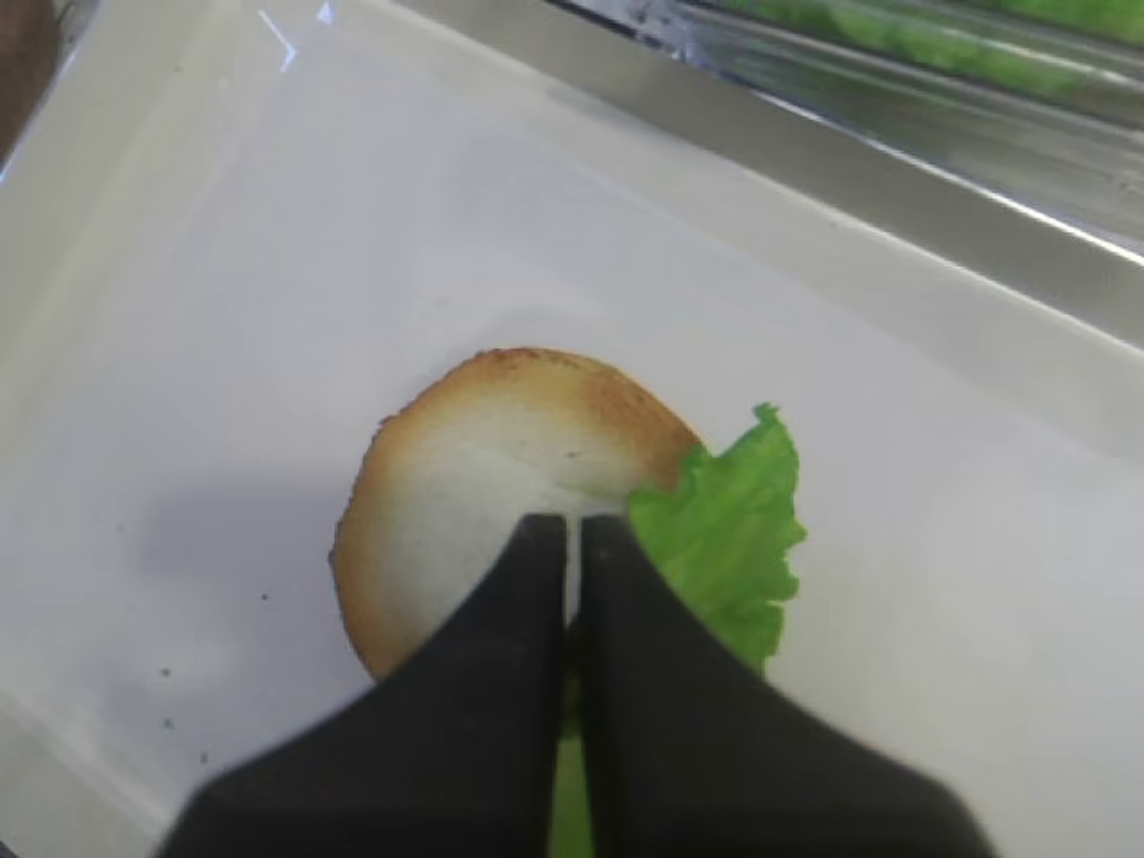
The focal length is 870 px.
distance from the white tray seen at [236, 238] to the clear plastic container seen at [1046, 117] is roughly twenty-one centimetres
